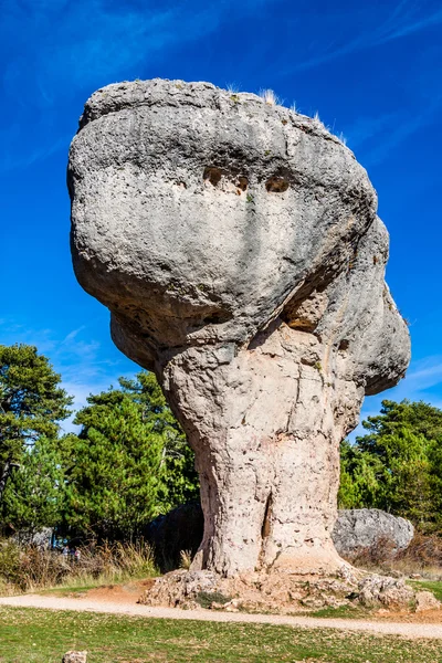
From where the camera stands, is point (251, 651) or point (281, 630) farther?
point (281, 630)

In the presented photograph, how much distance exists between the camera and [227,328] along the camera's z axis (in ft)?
33.3

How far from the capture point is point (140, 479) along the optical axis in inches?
626

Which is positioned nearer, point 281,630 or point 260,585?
point 281,630

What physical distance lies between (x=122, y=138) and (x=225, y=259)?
2335 millimetres

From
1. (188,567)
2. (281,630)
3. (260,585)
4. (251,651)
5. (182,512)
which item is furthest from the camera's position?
(182,512)

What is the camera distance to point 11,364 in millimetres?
27719

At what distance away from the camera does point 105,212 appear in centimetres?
938

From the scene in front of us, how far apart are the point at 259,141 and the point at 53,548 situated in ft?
35.4

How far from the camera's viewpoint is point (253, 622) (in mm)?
7742

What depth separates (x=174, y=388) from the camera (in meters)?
10.5

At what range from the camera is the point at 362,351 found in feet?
43.0

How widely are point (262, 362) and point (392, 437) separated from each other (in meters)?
17.1

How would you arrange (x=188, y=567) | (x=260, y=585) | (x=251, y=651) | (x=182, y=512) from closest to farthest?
1. (x=251, y=651)
2. (x=260, y=585)
3. (x=188, y=567)
4. (x=182, y=512)

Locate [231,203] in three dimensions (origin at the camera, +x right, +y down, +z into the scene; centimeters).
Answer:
(16, -191, 979)

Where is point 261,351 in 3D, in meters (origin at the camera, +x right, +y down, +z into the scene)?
(0.67, 0.34, 10.86)

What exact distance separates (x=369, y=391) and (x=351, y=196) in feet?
18.3

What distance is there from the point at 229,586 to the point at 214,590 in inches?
9.6

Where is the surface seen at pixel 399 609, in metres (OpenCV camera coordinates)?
(2.34, 3.64, 8.56)

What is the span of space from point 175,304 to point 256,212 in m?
1.86

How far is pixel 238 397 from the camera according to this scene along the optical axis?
1026cm

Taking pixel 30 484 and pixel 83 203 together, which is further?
pixel 30 484

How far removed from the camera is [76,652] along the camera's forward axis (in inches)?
179
